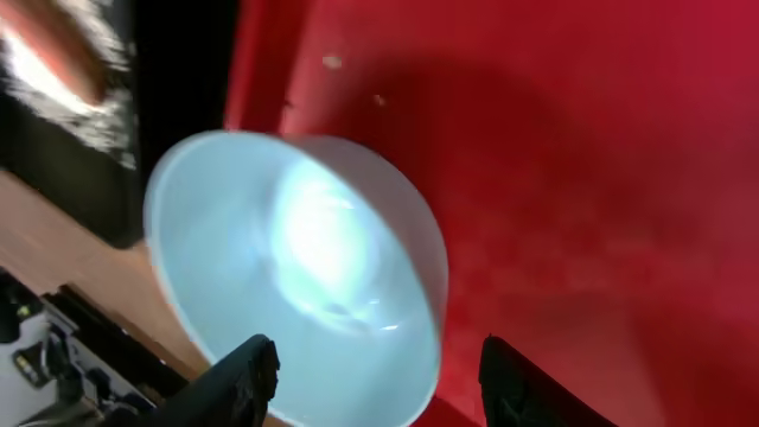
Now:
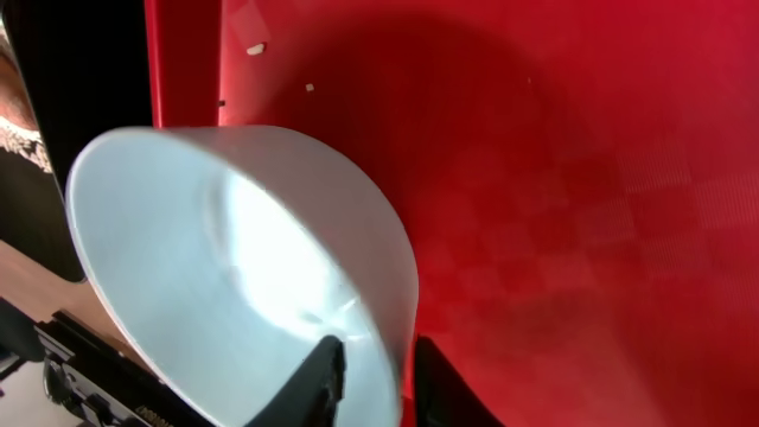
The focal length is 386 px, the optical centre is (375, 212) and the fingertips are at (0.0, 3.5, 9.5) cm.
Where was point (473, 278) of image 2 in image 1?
[501, 276]
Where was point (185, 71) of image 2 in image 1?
[268, 75]
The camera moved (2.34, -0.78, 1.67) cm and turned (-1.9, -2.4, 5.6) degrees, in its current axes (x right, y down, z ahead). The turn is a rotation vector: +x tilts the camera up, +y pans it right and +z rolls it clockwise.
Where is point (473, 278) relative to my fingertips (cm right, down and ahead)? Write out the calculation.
Same point in image 1: (501, 276)
Lens distortion: small
Without the rotation = (501, 276) rotated by (1.9, 2.4, -5.6) degrees = (524, 250)
Shift in x = 524 − 473 = 51 px
Pixels from centre = 524 − 375 = 149 px
Depth = (focal length × move right − pixels from centre × move ahead) ÷ shift = (386 × 2.34 − 149 × 1.67) ÷ 51 = (903.24 − 248.83) ÷ 51 = 654.41 ÷ 51 = 12.8 cm
Right of the camera = (x − centre x) × depth ÷ focal length = (473 − 375) × 12.8 ÷ 386 = 3.2 cm
Down from the camera = (y − centre y) × depth ÷ focal length = (278 − 212) × 12.8 ÷ 386 = 2.2 cm
From the fingertips = (right, down, depth) − fingertips = (3.2, 2.2, 12.8) − (0.0, 3.5, 9.5) = (3.2, -1.3, 3.3) cm
Between the fingers? no
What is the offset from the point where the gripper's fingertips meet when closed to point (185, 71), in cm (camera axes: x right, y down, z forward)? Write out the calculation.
Same point in image 1: (268, 75)
Lens distortion: small
Without the rotation = (268, 75) rotated by (1.9, 2.4, -5.6) degrees = (271, 72)
Shift in x = 271 − 185 = 86 px
Pixels from centre = 271 − 375 = -104 px
Depth = (focal length × move right − pixels from centre × move ahead) ÷ shift = (386 × 2.34 − (-104) × 1.67) ÷ 86 = (903.24 − (-173.68)) ÷ 86 = 1076.92 ÷ 86 = 12.5 cm
Right of the camera = (x − centre x) × depth ÷ focal length = (185 − 375) × 12.5 ÷ 386 = -6.2 cm
Down from the camera = (y − centre y) × depth ÷ focal length = (71 − 212) × 12.5 ÷ 386 = -4.6 cm
From the fingertips = (right, down, depth) − fingertips = (-6.2, -4.6, 12.5) − (0.0, 3.5, 9.5) = (-6.2, -8.1, 3.0) cm
Between the fingers? no
